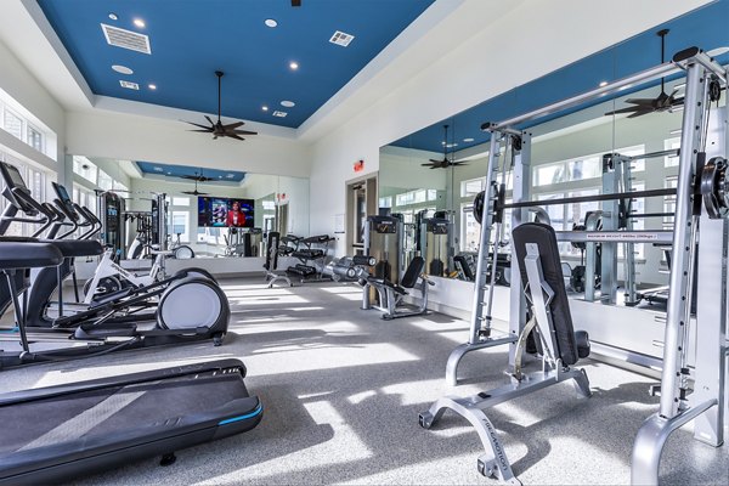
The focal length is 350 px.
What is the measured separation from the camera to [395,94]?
21.0 feet

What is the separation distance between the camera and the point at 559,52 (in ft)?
11.9

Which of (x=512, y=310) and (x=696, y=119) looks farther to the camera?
(x=512, y=310)

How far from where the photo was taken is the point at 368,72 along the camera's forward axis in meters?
5.93

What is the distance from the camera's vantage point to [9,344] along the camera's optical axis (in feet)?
9.72

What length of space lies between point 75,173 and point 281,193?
179 inches

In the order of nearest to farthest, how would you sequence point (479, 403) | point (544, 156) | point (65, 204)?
point (479, 403) < point (65, 204) < point (544, 156)

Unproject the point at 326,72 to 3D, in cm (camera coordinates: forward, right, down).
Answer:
(618, -68, -303)

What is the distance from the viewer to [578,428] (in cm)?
198

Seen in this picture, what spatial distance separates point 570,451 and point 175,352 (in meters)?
3.10

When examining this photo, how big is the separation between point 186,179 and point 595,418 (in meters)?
9.29

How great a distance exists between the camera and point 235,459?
1655mm

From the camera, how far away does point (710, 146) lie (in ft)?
6.33

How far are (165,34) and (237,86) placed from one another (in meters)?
1.77

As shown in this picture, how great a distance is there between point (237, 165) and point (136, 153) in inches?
86.2

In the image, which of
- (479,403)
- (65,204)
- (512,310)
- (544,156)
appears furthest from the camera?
(544,156)

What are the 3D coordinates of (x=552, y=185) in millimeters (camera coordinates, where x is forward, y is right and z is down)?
(4078, 2197, -675)

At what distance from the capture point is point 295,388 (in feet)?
8.07

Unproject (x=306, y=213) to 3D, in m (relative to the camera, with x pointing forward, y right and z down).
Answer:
(10.02, -1.66, -0.86)

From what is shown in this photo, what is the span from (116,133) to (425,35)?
7.04m

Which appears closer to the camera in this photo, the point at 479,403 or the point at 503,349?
the point at 479,403

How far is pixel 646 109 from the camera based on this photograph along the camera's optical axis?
3.09m
